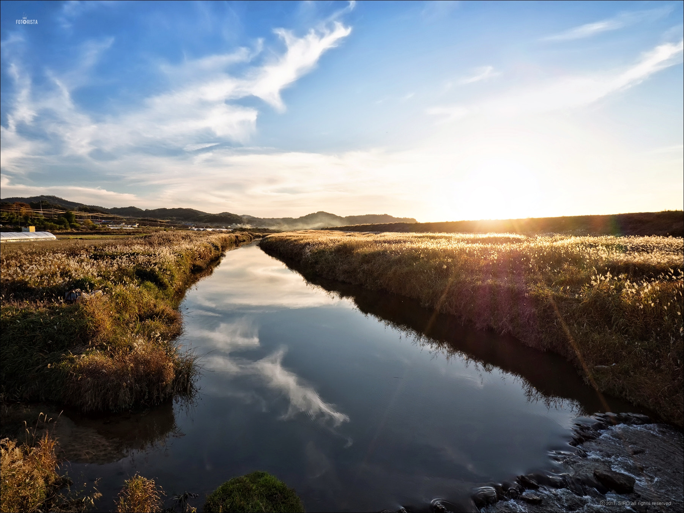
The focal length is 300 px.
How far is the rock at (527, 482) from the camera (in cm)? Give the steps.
Edges: (516, 477), (538, 488)
True size ≈ 39.9 cm
Size in pixels = sqrt((538 - 516)^2 + (488 - 477)^2) = 25 px
Depth = focal length * true size / size in pixels = 300 * 39.9 / 25 = 478.8 cm
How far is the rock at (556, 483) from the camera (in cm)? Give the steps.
Edges: (548, 483), (567, 484)
True size ≈ 31.3 cm
Size in pixels = sqrt((567 - 548)^2 + (484 - 483)^2) = 19 px
Depth = focal length * true size / size in pixels = 300 * 31.3 / 19 = 494.2 cm
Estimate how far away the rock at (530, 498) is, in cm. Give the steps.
Edges: (519, 496), (541, 501)
True size ≈ 34.0 cm
Size in pixels = sqrt((541 - 519)^2 + (501 - 496)^2) = 23 px
Depth = focal length * true size / size in pixels = 300 * 34.0 / 23 = 443.5 cm
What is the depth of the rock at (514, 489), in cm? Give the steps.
Edges: (502, 488), (523, 488)
True size ≈ 34.0 cm
Size in pixels = 523 - 502 = 21 px
Depth = focal length * true size / size in pixels = 300 * 34.0 / 21 = 485.7 cm
